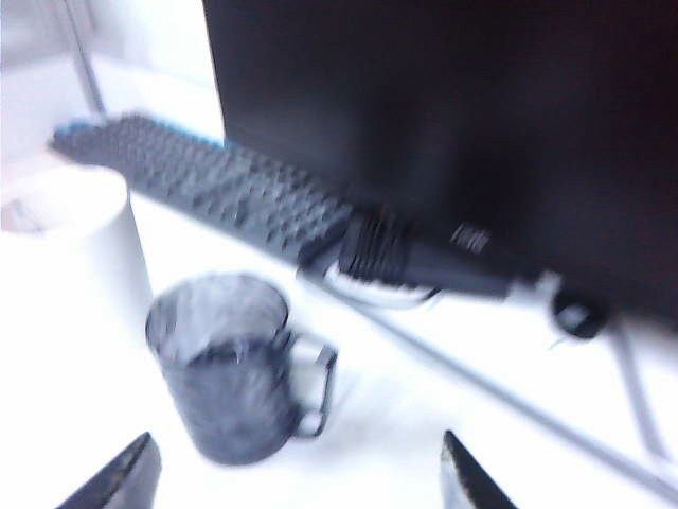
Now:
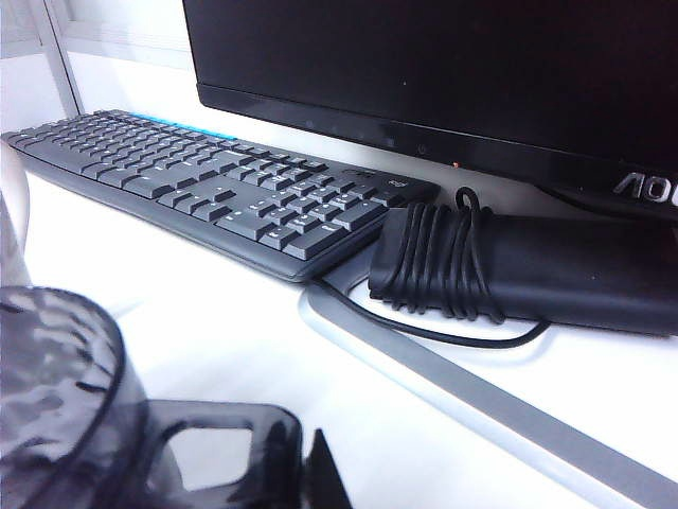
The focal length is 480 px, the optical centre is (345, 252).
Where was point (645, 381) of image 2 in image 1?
[483, 320]
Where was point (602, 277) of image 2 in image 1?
[465, 265]
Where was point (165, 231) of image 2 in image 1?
[202, 228]
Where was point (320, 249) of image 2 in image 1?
[309, 247]
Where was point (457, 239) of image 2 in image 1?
[389, 242]
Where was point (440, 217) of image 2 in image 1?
[379, 231]
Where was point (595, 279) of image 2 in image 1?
[462, 266]
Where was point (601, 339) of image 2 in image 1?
[466, 298]
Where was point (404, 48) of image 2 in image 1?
[354, 146]
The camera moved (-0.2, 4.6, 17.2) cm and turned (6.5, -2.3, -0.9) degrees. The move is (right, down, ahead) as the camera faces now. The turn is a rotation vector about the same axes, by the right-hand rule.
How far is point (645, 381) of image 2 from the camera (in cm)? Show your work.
In image 1: (483, 320)
Lens distortion: small
With the camera's turn undone = (483, 320) rotated by (-6.5, 2.3, 0.9) degrees = (506, 380)
Parallax in x = 506 - 645 = -139 px
Pixels from centre = 506 - 345 = 161 px
Depth = (focal length × move right - pixels from centre × move ahead) / parallax = (480 × (-0.2) - 161 × 17.2) / (-139) = (-96 - 2769.2) / (-139) = -2865.2 / (-139) = 20.6 cm
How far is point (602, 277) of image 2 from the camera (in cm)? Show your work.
In image 1: (465, 265)
Lens distortion: small
With the camera's turn undone = (465, 265) rotated by (-6.5, 2.3, 0.9) degrees = (486, 322)
Parallax in x = 486 - 602 = -116 px
Pixels from centre = 486 - 345 = 141 px
Depth = (focal length × move right - pixels from centre × move ahead) / parallax = (480 × (-0.2) - 141 × 17.2) / (-116) = (-96 - 2425.2) / (-116) = -2521.2 / (-116) = 21.7 cm
